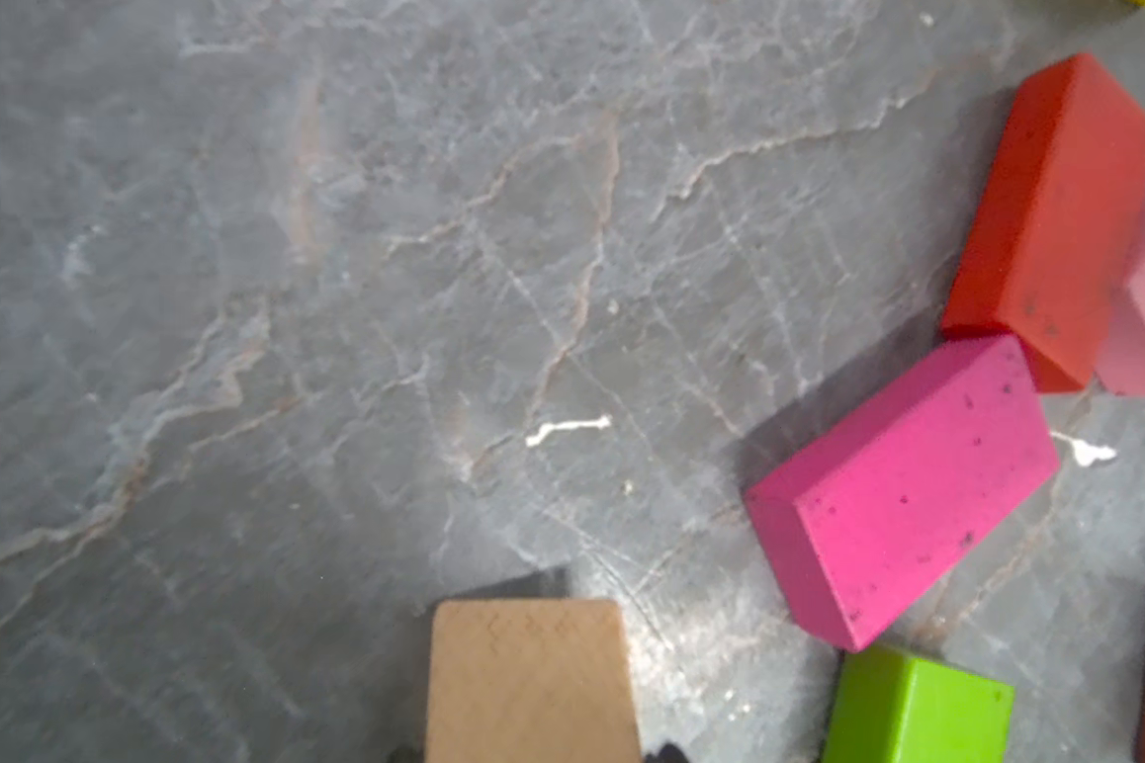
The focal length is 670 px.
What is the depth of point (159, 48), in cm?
9.1
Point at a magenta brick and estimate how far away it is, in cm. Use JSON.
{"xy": [904, 488], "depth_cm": 11.7}
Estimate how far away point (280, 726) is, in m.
0.095
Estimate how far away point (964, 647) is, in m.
0.143
